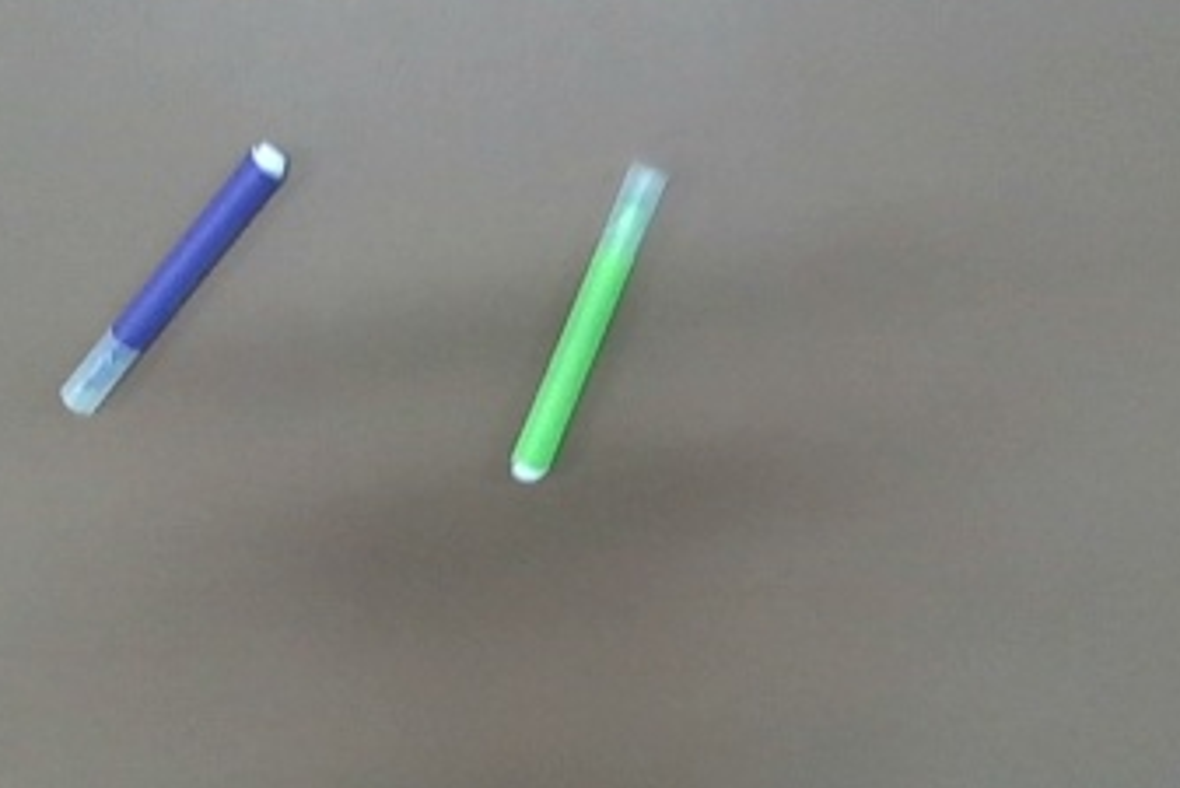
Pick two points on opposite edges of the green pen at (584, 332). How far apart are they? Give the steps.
Actual span ≈ 13.4 cm
Opposite edges: (525, 481), (651, 165)
Apparent span = √((651 - 525)² + (481 - 165)²) = 340 px
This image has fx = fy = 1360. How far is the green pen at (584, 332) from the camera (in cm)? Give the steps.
Distance = focal length × actual span / apparent span = 1360 × 13.4 / 340 = 53.6 cm
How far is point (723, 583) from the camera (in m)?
0.565
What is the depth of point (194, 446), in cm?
55.4
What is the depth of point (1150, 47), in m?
0.506
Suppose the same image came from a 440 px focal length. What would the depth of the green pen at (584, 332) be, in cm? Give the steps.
Distance = focal length × actual span / apparent span = 440 × 13.4 / 340 = 17.3 cm
